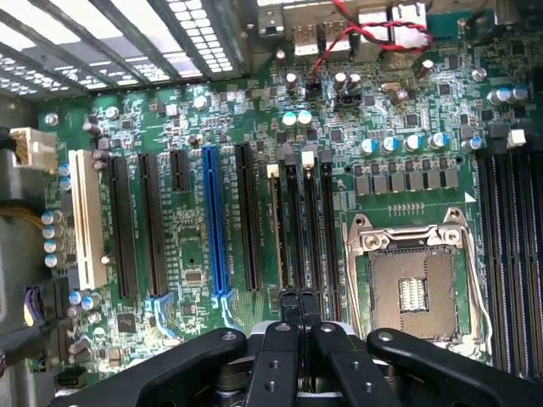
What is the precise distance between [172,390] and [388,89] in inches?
7.51

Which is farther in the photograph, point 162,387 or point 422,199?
point 422,199

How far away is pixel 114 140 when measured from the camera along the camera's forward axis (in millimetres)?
214

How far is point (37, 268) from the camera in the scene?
0.214 meters

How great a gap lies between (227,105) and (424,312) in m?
0.175

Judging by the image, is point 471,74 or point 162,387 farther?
point 471,74

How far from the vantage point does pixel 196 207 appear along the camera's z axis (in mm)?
212

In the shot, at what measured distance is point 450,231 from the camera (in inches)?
7.62

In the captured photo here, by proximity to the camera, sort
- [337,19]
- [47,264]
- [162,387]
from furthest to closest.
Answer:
[47,264]
[337,19]
[162,387]

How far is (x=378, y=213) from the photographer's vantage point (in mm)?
203

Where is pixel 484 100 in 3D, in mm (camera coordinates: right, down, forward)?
(128, -64, 198)

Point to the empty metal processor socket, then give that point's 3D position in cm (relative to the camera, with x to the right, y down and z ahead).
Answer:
(412, 281), at (8.6, 4.5, 20.1)

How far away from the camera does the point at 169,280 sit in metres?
0.214

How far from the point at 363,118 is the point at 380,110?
11 millimetres

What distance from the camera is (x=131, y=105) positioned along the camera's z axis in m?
0.214

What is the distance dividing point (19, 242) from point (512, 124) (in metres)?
0.307

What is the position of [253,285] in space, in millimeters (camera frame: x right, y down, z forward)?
(-11, 47, 200)

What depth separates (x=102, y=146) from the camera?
21.4 centimetres
